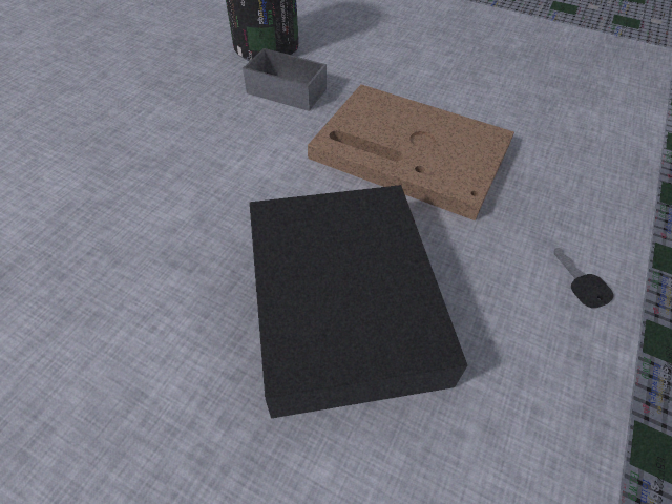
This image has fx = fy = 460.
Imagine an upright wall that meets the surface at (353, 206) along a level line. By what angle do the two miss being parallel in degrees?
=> 90
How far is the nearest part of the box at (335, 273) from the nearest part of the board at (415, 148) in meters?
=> 0.025
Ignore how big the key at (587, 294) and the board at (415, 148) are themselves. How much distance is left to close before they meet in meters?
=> 0.063
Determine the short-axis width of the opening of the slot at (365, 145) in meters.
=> 0.014
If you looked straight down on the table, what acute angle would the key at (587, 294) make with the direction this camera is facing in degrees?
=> 23
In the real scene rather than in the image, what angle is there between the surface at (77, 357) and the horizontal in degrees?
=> 0
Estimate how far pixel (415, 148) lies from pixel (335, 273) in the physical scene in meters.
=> 0.163
